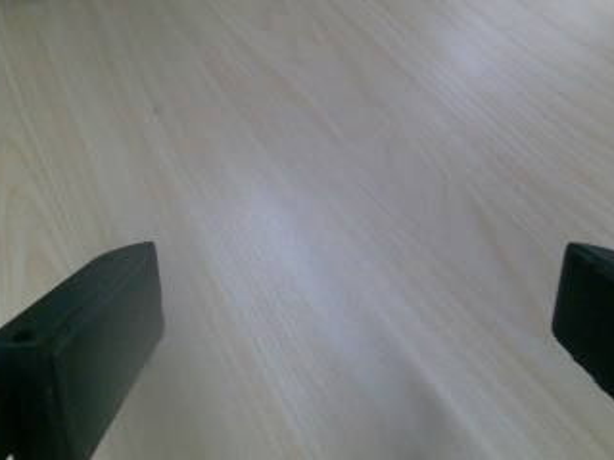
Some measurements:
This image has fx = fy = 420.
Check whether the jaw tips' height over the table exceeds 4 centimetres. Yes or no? yes
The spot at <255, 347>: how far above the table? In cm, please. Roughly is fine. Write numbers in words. zero centimetres
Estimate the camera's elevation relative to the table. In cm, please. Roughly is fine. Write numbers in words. sixteen centimetres
